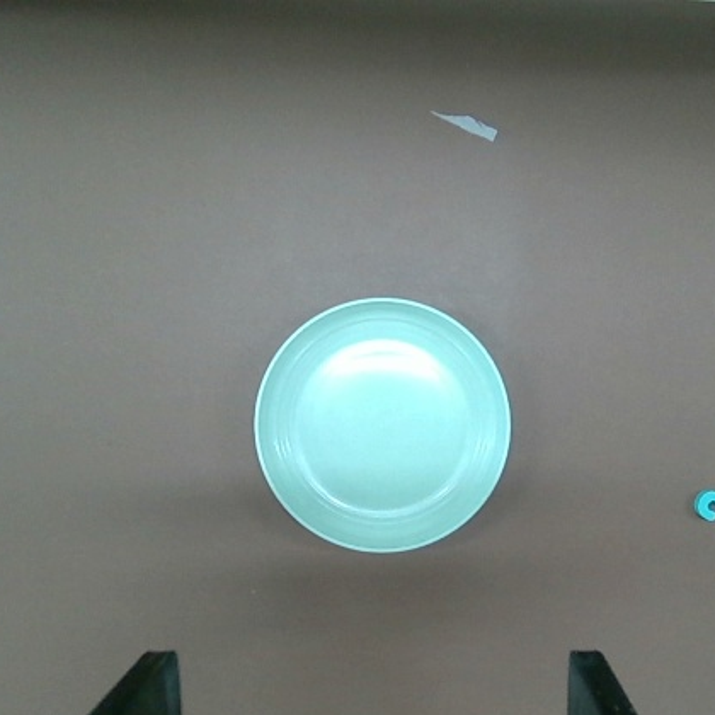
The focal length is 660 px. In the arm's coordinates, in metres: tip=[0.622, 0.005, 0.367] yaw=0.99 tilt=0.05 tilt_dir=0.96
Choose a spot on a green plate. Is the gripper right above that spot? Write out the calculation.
Green plate: pixel (383, 426)
Spot straight below the gripper: (382, 453)
Gap right in the picture ≈ 0.002 m
Gap up in the picture ≈ 0.021 m
Picture right, in the arm's axes = (cos(yaw), sin(yaw)) = (cos(0.99), sin(0.99)) = (0.549, 0.836)
Picture up, in the arm's axes = (-sin(yaw), cos(yaw)) = (-0.836, 0.549)
Move = gap right × picture right + gap up × picture up = 0.002 × (0.549, 0.836) + 0.021 × (-0.836, 0.549) = (-0.016, 0.013) m
Goal = tip + move = (0.622, 0.005) + (-0.016, 0.013) = (0.606, 0.018) m
Distance to move = √((-0.016)² + 0.013²) = 0.021 m
Lined up (within 0.02 m)? 0.021 ≥ 0.02, so no
